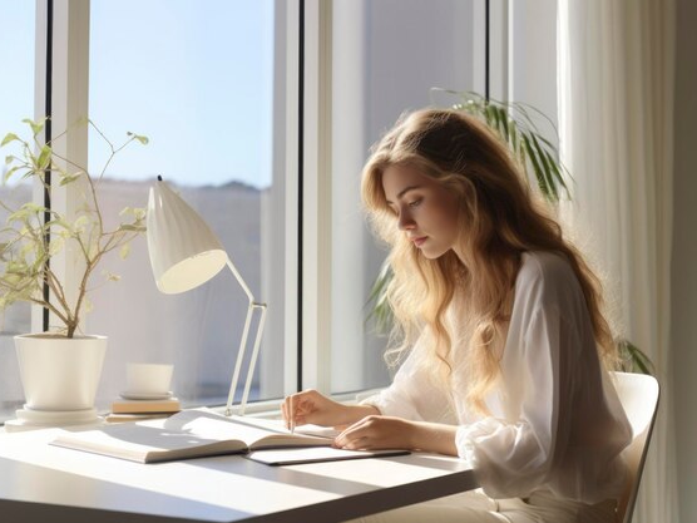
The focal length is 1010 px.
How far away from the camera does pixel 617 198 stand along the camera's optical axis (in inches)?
128

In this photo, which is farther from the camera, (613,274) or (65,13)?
(613,274)

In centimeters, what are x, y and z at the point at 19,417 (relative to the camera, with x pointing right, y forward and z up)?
(-60, 184, -28)

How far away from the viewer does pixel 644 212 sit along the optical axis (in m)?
3.31

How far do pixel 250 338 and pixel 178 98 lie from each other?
72 cm

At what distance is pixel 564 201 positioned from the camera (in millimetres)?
3123

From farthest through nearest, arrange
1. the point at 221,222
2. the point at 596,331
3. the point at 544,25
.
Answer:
the point at 544,25, the point at 221,222, the point at 596,331

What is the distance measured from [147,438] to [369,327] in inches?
73.3

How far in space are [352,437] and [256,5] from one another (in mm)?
1766

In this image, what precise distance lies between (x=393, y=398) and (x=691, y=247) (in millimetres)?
1990

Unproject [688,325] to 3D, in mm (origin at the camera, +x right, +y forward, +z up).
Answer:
(1209, 3613, -227)

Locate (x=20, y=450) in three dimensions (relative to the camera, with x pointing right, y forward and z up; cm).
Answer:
(-48, 147, -28)

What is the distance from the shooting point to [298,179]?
9.84ft

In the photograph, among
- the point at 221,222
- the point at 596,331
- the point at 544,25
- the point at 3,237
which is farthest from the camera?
the point at 544,25

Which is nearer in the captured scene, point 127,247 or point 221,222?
point 127,247

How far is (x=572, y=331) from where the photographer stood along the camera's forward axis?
5.14ft

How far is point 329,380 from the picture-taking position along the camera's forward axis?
300cm

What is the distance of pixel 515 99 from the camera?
12.5 feet

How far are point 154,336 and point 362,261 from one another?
0.93m

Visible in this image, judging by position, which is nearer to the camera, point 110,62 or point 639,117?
point 110,62

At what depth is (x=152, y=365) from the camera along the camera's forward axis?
1.97m

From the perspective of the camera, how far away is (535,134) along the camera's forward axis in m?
3.40

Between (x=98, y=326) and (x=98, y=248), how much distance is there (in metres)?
0.51
